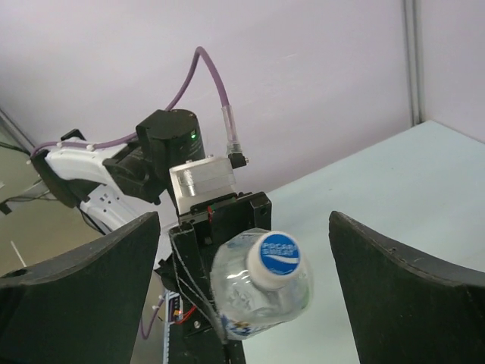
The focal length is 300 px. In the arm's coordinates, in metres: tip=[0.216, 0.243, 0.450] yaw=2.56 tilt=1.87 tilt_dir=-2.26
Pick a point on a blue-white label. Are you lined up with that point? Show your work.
Blue-white label: at (278, 250)
Going straight down, the gripper lands at: (272, 278)
Gap right in the image ~ 0.007 m
Gap up in the image ~ 0.014 m
Image right, in the arm's axes = (cos(yaw), sin(yaw)) = (cos(2.56), sin(2.56)) = (-0.836, 0.549)
Image up, in the arm's axes = (-sin(yaw), cos(yaw)) = (-0.549, -0.836)
Move = gap right * image right + gap up * image up = 0.007 * (-0.836, 0.549) + 0.014 * (-0.549, -0.836) = (-0.014, -0.008) m
Target = tip + move = (0.216, 0.243) + (-0.014, -0.008) = (0.202, 0.235) m
Distance to move = sqrt((-0.014)**2 + (-0.008)**2) = 0.016 m
Lined up (within 0.02 m)? 0.016 < 0.02, so yes
